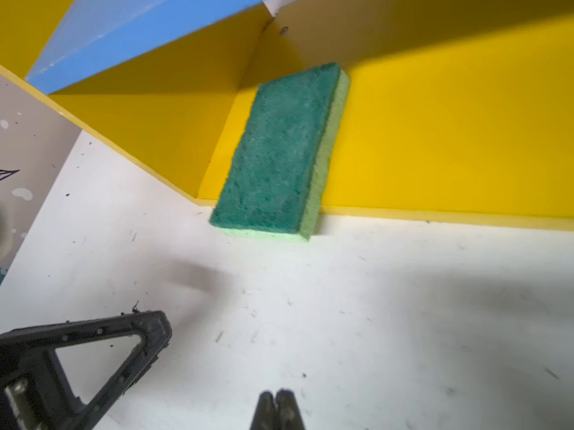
- What is the real-world size of the green sponge at (271, 197) at its longest?
- ~11.5 centimeters
- I want to know how far the yellow underside at (546, 56) is from the camera.
- ~16.3 centimeters
